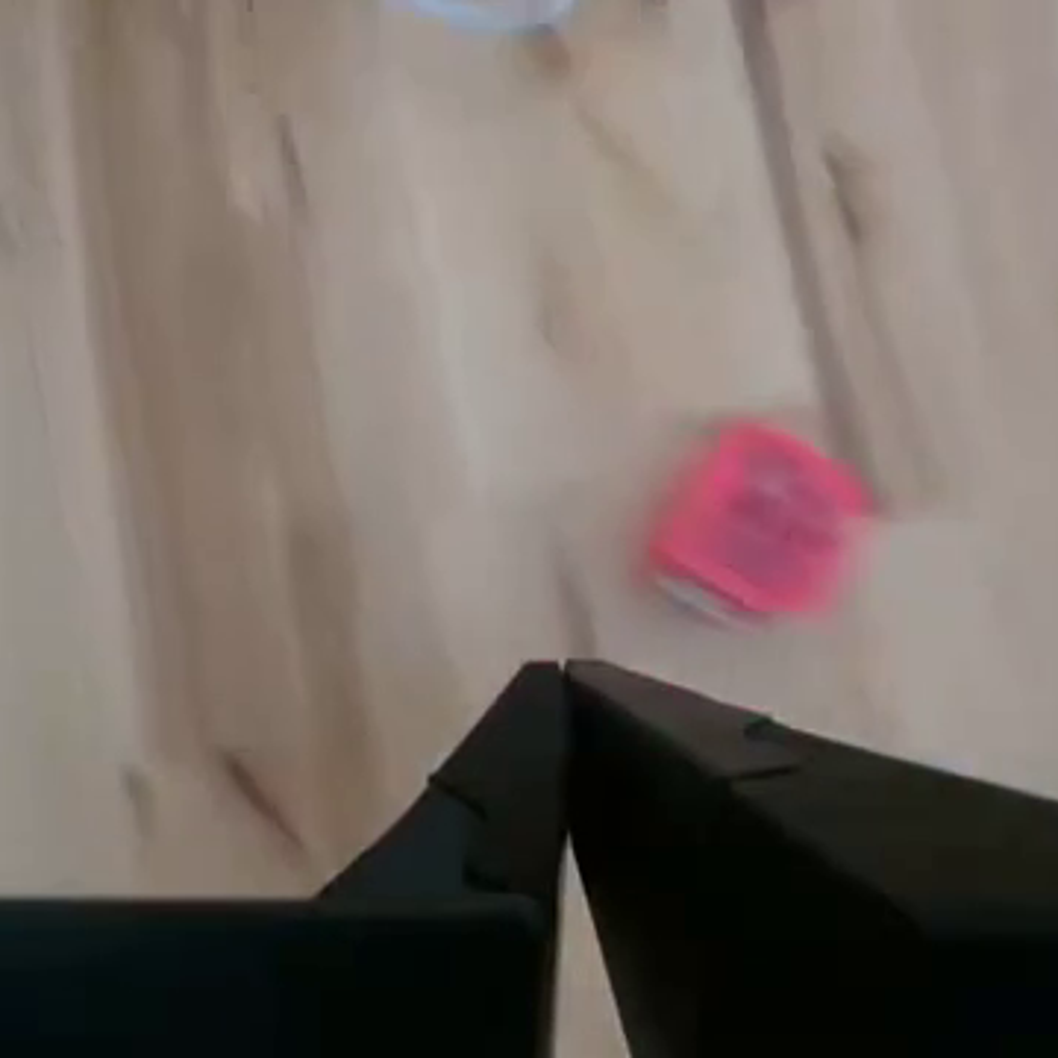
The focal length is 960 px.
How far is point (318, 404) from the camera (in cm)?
22.7
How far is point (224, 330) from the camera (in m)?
0.228
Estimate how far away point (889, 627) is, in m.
0.227
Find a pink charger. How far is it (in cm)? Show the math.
Pixel: (750, 542)
Opposite edges: (720, 618), (801, 442)
Size in the image = √((801 - 720)² + (618 - 442)²) = 194 px
Physical size ≈ 4.9 cm
Depth = focal length × physical size / size in the image = 960 × 4.9 / 194 = 24.2 cm
